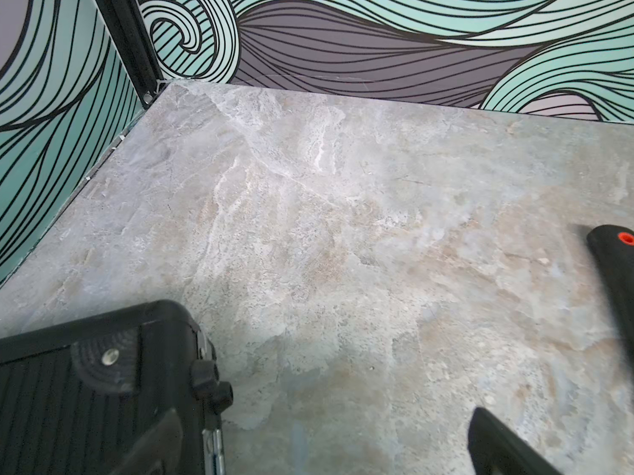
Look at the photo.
the black case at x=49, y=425 sideways distance from gripper: 4.1 in left
required vertical end effector shift to the black case, wrist frame: 0.6 in down
gripper advance to level with the black case: 0.3 in
